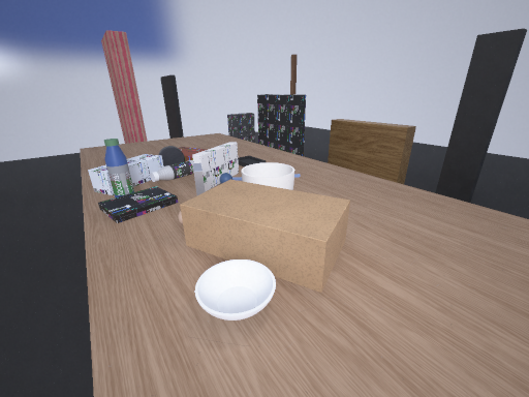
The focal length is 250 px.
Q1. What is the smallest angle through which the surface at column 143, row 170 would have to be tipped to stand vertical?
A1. 0 degrees

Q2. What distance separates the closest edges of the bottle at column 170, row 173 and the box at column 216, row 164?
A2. 3.7 inches

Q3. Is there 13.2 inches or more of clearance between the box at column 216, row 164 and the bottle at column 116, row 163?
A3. No

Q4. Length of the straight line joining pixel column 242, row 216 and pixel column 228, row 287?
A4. 4.0 inches

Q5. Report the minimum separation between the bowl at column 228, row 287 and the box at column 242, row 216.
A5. 0.8 inches

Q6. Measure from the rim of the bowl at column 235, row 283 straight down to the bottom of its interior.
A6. 1.1 inches

